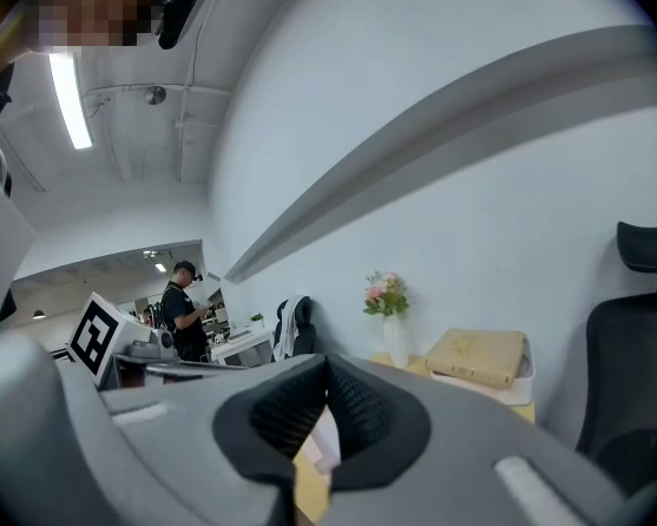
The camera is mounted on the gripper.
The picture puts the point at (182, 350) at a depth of one hundred twenty-six centimetres.
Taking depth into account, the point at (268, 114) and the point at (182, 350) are two hundred centimetres apart.
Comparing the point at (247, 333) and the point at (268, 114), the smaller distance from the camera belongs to the point at (268, 114).
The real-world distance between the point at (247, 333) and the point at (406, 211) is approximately one hundred eighty-three centimetres.
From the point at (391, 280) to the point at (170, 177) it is three hundred seventy-six centimetres.
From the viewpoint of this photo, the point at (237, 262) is one hundred seventy-five centimetres away.
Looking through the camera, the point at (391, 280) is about fifty-nine centimetres away.
